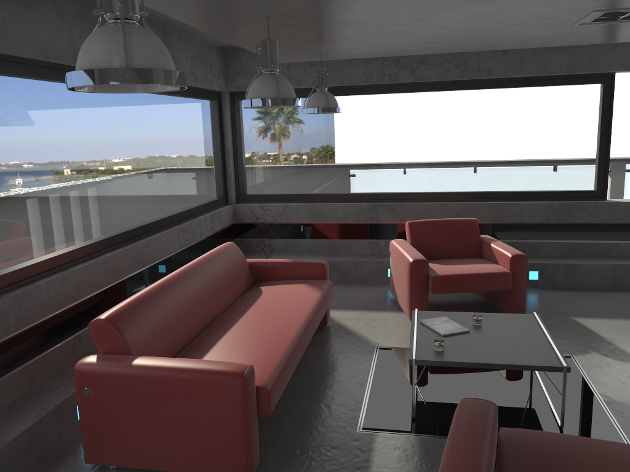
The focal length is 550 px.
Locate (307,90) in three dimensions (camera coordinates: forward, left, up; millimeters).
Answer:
(7050, 91, 1880)

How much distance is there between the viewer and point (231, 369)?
2.94 meters

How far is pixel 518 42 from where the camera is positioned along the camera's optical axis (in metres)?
4.97

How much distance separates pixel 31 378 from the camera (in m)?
3.61

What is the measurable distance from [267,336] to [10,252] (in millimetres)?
1798

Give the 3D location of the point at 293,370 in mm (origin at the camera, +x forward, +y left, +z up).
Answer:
(3611, 145, -894)

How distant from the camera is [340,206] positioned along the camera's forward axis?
712 cm

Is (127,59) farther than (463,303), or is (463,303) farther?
(463,303)

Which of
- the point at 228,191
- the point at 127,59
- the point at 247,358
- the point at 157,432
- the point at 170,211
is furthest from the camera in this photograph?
the point at 228,191

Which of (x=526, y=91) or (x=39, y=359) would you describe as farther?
(x=526, y=91)

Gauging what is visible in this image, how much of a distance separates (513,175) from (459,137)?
2.67ft

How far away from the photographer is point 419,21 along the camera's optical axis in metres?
3.82

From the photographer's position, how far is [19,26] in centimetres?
350

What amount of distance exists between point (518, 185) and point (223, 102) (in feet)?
12.9

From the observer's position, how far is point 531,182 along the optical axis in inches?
267

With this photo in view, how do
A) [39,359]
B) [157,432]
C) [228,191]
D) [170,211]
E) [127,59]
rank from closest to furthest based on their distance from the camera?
[127,59] < [157,432] < [39,359] < [170,211] < [228,191]

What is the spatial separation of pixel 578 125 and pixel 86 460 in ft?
20.4

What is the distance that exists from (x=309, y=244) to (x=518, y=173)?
2812 millimetres

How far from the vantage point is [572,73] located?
6.29 metres

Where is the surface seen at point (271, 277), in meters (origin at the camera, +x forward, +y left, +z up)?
(5.33, 0.43, -0.41)

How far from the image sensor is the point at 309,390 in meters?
4.10

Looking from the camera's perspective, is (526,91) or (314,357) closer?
(314,357)

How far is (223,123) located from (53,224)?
11.6 feet
